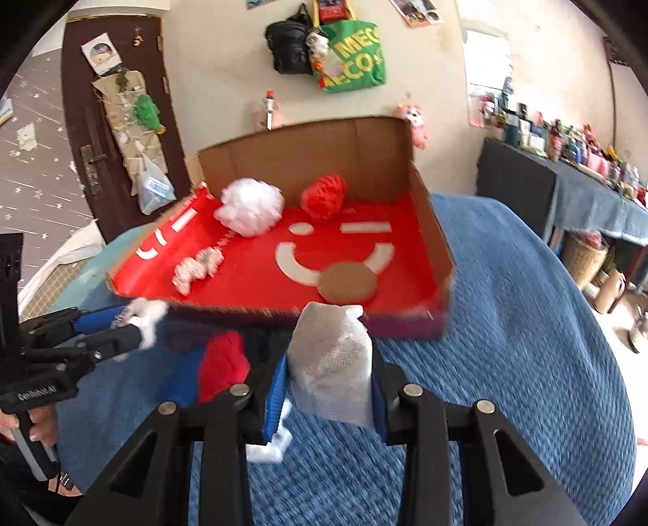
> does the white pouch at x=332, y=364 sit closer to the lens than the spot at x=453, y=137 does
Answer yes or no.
Yes
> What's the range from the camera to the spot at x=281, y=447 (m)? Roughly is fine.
Somewhere near 0.12 meters.
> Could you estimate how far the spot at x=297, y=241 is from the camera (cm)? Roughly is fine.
31 centimeters from the camera.
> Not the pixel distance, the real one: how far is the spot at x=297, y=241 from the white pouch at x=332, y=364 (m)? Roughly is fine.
roughly 0.23 meters
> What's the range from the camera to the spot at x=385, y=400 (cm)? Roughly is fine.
It's 7 centimeters away.
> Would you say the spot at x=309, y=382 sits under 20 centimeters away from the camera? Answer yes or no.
Yes
